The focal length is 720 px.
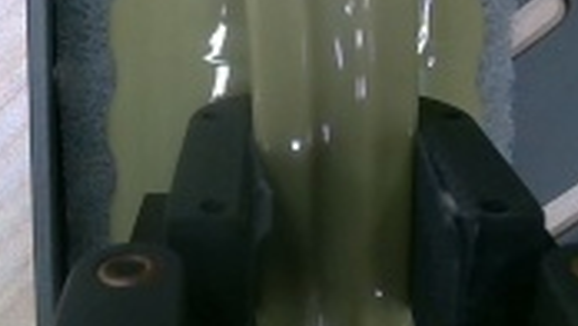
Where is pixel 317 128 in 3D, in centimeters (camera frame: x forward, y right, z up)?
(9.2, 0.3, 0.5)

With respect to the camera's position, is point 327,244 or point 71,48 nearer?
point 327,244

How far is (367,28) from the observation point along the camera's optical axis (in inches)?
3.60

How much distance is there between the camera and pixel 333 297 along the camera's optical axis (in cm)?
9.6

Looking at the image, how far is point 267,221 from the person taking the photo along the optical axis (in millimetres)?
93

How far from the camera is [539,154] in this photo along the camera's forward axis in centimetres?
16.1

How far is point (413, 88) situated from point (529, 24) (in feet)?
0.24

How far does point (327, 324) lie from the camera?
9.6cm

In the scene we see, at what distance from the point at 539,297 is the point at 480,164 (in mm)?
19

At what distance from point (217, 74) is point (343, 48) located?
0.070ft

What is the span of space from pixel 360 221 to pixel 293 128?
0.01 meters

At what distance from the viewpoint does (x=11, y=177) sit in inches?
5.66

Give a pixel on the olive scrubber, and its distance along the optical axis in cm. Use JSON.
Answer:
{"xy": [307, 44], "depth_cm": 9.0}

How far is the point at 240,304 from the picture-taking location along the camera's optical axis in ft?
0.25

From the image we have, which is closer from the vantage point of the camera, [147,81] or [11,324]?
[147,81]

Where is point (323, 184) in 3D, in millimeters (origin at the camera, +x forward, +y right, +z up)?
(93, 4, -3)

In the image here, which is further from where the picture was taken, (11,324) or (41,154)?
(11,324)

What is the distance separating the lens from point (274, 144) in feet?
0.30
